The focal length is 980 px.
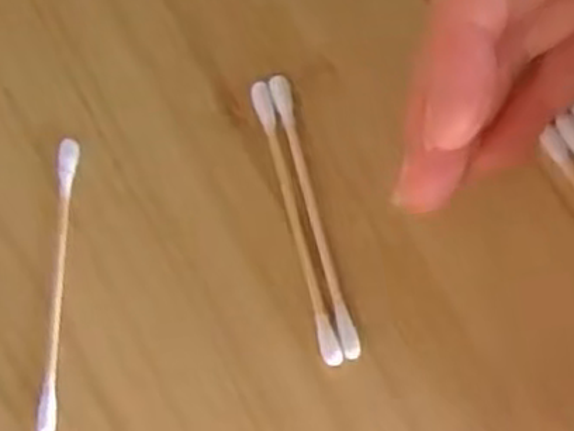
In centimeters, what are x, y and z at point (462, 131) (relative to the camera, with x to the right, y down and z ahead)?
(3.5, -1.7, 19.4)

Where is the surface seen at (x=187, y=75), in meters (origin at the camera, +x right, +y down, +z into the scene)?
(-0.025, -0.035, 0.250)

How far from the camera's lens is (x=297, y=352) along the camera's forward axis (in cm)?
23.2

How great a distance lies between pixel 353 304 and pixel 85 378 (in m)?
0.066

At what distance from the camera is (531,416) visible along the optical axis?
229 millimetres

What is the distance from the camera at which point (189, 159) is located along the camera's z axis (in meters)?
0.243

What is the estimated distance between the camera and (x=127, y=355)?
0.764 feet

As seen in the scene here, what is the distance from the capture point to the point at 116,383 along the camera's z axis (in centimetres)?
23.2

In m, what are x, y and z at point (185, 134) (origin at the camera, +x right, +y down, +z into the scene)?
(-0.025, -0.020, 0.245)

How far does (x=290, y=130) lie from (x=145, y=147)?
36 millimetres

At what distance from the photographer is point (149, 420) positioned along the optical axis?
0.757 ft

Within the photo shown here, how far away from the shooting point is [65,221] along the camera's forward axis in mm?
241

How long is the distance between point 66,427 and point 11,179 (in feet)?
0.205

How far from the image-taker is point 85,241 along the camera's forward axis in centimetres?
23.9

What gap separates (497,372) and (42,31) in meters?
0.143

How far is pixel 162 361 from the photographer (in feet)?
0.763

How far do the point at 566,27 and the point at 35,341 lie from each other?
14.5cm

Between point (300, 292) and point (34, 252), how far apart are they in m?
0.066
